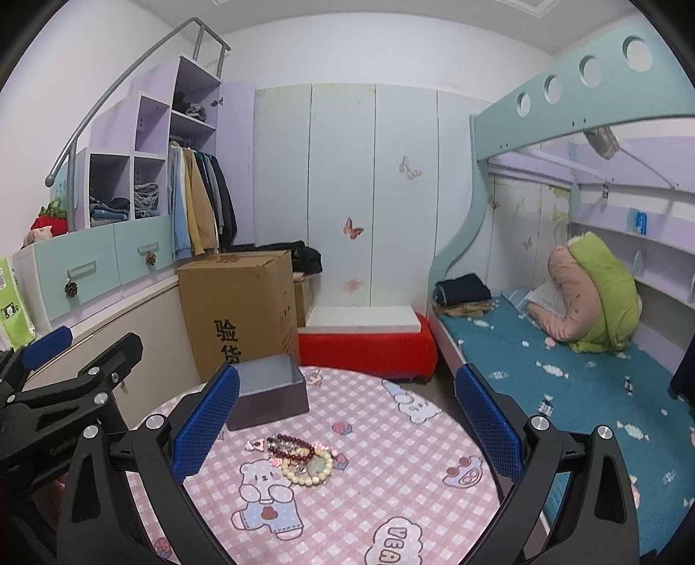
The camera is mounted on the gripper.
A string stretched from point (335, 283) to point (542, 411) would measure 1.36 metres.
Looking through the camera, point (377, 260) is about 1.67 metres away.
The camera sees point (335, 283) at a depth of 1.72 metres.
Given point (339, 295) and point (159, 109), the farther one from the lens is point (339, 295).
The estimated depth of point (542, 411) from the camera is 0.67 metres.
In the real scene, point (260, 313) and point (377, 260) are separated by 0.89 metres, point to point.
Between point (448, 320) and point (260, 313), the one more in the foreground is point (260, 313).
A string stretched from point (159, 109) to point (448, 320) would measure 1.92 metres.
